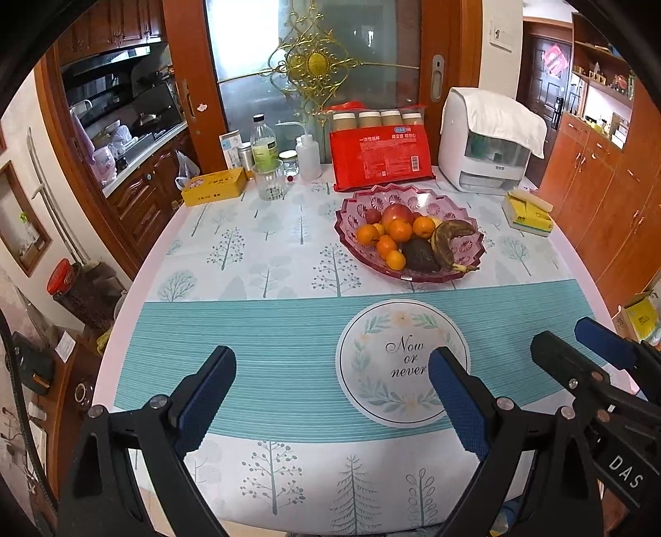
The distance between the lens and the spot at pixel 410,452 is 0.259 metres.
In terms of distance to the camera, between the spot at pixel 458,296 and the spot at pixel 165,141 the larger belongs to the spot at pixel 165,141.
Seen from the camera, the spot at pixel 523,162 lies at a depth of 0.517 metres.
The spot at pixel 133,265 is at a depth of 1.110 metres.
